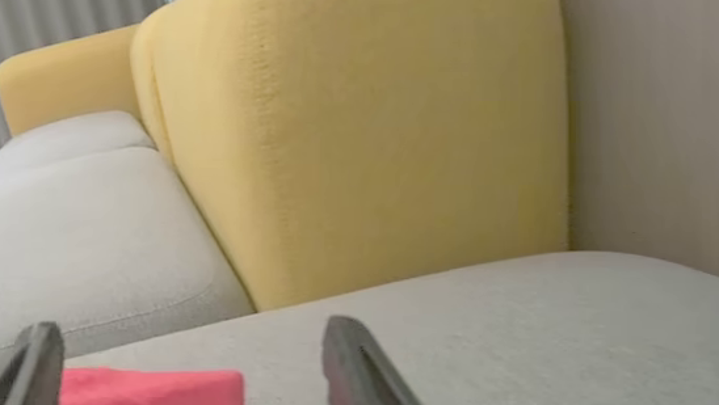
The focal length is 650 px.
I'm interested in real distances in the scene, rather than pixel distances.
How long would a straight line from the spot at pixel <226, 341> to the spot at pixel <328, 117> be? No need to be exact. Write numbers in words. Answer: Twenty-three centimetres.
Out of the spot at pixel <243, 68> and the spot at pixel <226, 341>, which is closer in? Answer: The spot at pixel <226, 341>.
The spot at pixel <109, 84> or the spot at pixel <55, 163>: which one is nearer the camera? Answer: The spot at pixel <55, 163>.
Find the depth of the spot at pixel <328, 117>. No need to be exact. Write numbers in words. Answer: Fifty-nine centimetres.
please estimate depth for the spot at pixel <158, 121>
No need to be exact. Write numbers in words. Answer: One hundred seventy-one centimetres.
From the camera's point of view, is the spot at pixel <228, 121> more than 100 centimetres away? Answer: No.
